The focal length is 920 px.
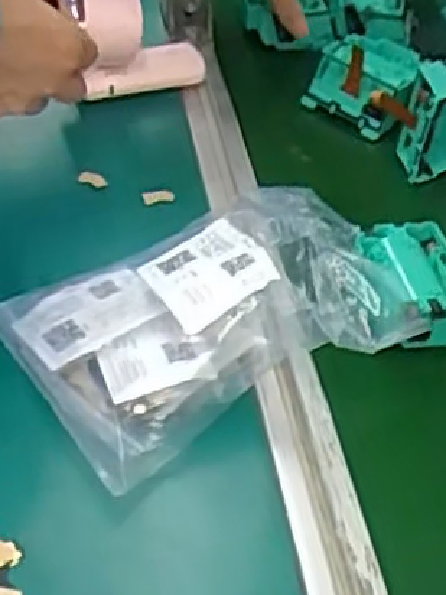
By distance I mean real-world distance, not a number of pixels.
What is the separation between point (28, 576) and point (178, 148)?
39.4 centimetres

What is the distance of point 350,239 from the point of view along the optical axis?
559 mm

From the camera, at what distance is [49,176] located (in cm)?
72.0

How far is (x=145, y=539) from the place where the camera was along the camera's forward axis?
44.1 cm

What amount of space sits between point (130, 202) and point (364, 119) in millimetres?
192

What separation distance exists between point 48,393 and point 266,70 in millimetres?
417

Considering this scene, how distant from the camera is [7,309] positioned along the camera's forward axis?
1.767ft

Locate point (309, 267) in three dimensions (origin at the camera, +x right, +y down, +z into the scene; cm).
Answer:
(4.8, -1.7, 52.5)

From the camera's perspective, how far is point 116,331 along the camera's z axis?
50.7cm

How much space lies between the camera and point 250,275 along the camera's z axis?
1.567ft

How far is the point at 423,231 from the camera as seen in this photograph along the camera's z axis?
585mm

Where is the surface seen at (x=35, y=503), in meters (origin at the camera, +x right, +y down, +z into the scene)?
(-0.093, 0.102, 0.453)

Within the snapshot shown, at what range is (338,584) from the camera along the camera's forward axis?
435mm

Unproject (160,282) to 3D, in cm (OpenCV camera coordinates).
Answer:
(-3.5, -0.8, 50.8)

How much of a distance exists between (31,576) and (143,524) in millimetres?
59

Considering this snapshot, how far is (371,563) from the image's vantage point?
448 millimetres
